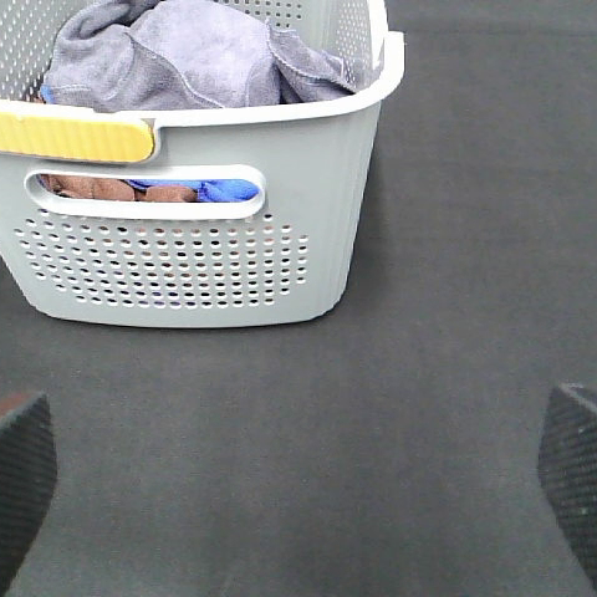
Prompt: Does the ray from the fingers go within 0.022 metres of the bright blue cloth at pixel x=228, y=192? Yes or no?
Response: no

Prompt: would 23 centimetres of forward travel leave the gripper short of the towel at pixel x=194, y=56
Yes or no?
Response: yes

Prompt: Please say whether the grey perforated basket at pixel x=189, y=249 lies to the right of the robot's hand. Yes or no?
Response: no

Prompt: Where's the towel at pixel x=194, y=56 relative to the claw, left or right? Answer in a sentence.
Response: The lateral correction needed for the towel at pixel x=194, y=56 is to the left.

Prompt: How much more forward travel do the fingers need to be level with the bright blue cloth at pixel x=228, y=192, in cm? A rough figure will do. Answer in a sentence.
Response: Depth-wise, along the approach, the bright blue cloth at pixel x=228, y=192 lies in front of the fingers by 32 centimetres.

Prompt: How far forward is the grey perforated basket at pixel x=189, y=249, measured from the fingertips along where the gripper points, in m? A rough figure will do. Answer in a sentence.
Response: Only counting the approach direction, the grey perforated basket at pixel x=189, y=249 is forward of the fingertip plane by 0.23 metres.

